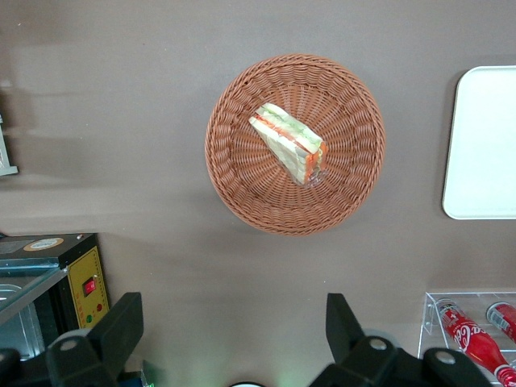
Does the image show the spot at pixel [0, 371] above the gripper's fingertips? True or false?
false

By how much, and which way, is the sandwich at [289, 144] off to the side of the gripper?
right 5.6 centimeters

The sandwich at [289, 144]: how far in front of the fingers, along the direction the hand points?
~30.8 centimeters

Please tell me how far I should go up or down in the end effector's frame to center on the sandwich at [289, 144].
up 7.9 centimeters

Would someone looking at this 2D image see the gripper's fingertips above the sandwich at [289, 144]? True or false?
false

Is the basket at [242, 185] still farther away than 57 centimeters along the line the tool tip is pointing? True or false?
false

